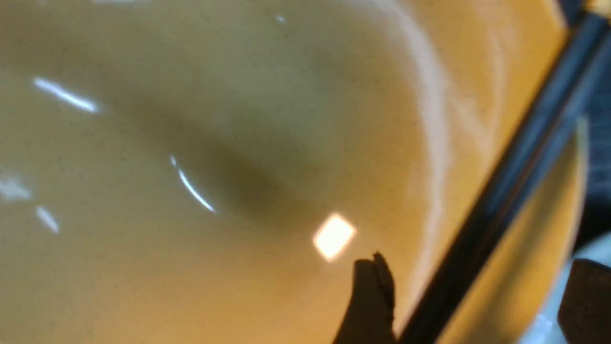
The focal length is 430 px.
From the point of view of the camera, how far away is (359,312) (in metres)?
0.089

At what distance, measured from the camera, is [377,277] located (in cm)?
10.1

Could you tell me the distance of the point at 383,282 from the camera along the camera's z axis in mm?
99

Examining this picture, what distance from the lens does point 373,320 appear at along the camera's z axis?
86mm

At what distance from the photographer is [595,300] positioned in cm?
9.2
